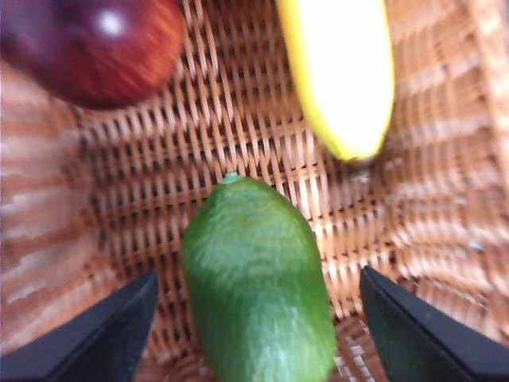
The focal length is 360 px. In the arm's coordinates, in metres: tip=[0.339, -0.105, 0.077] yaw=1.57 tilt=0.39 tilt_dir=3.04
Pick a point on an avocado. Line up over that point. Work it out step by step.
Avocado: pixel (258, 287)
Where the gripper would land: (263, 278)
Gap right in the image ≈ -0.002 m
Gap up in the image ≈ -0.002 m
Image right, in the arm's axes = (cos(yaw), sin(yaw)) = (cos(1.57), sin(1.57)) = (0.001, 1.000)
Image up, in the arm's axes = (-sin(yaw), cos(yaw)) = (-1.000, 0.001)
Move = gap right × image right + gap up × image up = -0.002 × (0.001, 1.000) + (-0.002) × (-1.000, 0.001) = (0.002, -0.002) m
New position = tip + move = (0.339, -0.105) + (0.002, -0.002) = (0.341, -0.107) m
Distance to move = √(0.002² + (-0.002)²) = 0.003 m
Lined up before the move (within 0.02 m)? 0.003 < 0.02, so yes
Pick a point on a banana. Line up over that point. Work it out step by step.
Banana: pixel (338, 72)
Where the gripper would land: (263, 278)
Gap right in the image ≈ 0.029 m
Gap up in the image ≈ 0.075 m
Image right, in the arm's axes = (cos(yaw), sin(yaw)) = (cos(1.57), sin(1.57)) = (0.001, 1.000)
Image up, in the arm's axes = (-sin(yaw), cos(yaw)) = (-1.000, 0.001)
Move = gap right × image right + gap up × image up = 0.029 × (0.001, 1.000) + 0.075 × (-1.000, 0.001) = (-0.075, 0.029) m
New position = tip + move = (0.339, -0.105) + (-0.075, 0.029) = (0.264, -0.076) m
Distance to move = √((-0.075)² + 0.029²) = 0.080 m
Lined up before the move (within 0.02 m)? 0.080 ≥ 0.02, so no
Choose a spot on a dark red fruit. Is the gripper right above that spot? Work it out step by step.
Dark red fruit: pixel (88, 48)
Where the gripper would land: (263, 278)
Gap right in the image ≈ -0.054 m
Gap up in the image ≈ 0.074 m
Image right, in the arm's axes = (cos(yaw), sin(yaw)) = (cos(1.57), sin(1.57)) = (0.001, 1.000)
Image up, in the arm's axes = (-sin(yaw), cos(yaw)) = (-1.000, 0.001)
Move = gap right × image right + gap up × image up = -0.054 × (0.001, 1.000) + 0.074 × (-1.000, 0.001) = (-0.074, -0.054) m
New position = tip + move = (0.339, -0.105) + (-0.074, -0.054) = (0.265, -0.159) m
Distance to move = √((-0.074)² + (-0.054)²) = 0.092 m
Lined up (within 0.02 m)? 0.092 ≥ 0.02, so no
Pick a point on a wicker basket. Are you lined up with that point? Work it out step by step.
Wicker basket: pixel (239, 119)
Where the gripper would land: (263, 278)
Gap right in the image ≈ -0.008 m
Gap up in the image ≈ 0.066 m
Image right, in the arm's axes = (cos(yaw), sin(yaw)) = (cos(1.57), sin(1.57)) = (0.001, 1.000)
Image up, in the arm's axes = (-sin(yaw), cos(yaw)) = (-1.000, 0.001)
Move = gap right × image right + gap up × image up = -0.008 × (0.001, 1.000) + 0.066 × (-1.000, 0.001) = (-0.066, -0.008) m
New position = tip + move = (0.339, -0.105) + (-0.066, -0.008) = (0.273, -0.113) m
Distance to move = √((-0.066)² + (-0.008)²) = 0.066 m
Lined up (within 0.02 m)? 0.066 ≥ 0.02, so no
